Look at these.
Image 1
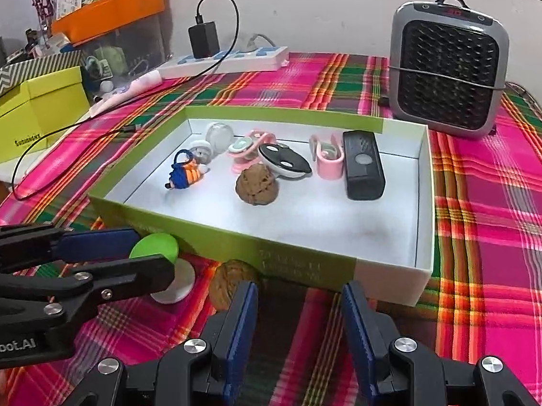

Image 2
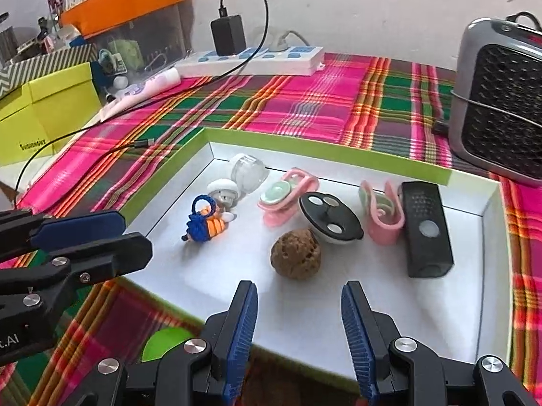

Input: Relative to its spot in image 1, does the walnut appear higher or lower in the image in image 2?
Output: lower
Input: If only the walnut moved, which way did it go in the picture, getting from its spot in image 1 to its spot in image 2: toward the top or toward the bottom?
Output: toward the bottom
